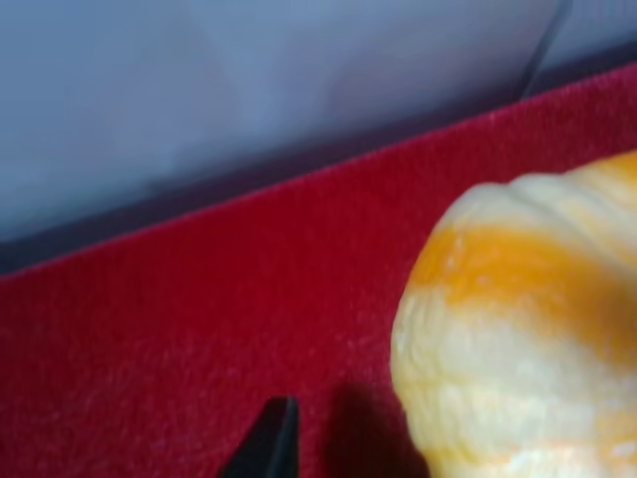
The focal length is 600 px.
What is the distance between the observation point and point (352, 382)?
196 millimetres

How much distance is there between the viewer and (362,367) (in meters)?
0.197

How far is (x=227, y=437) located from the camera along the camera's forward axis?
19.0 cm
